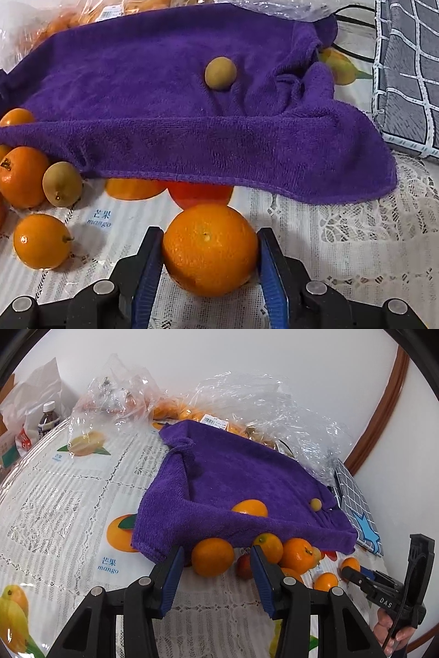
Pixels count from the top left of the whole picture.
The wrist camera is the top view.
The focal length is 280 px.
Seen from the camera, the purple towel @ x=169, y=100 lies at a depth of 211 millimeters.
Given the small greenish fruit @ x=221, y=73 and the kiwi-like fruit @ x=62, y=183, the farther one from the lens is the small greenish fruit.
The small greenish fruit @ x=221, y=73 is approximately 27 millimeters in width.
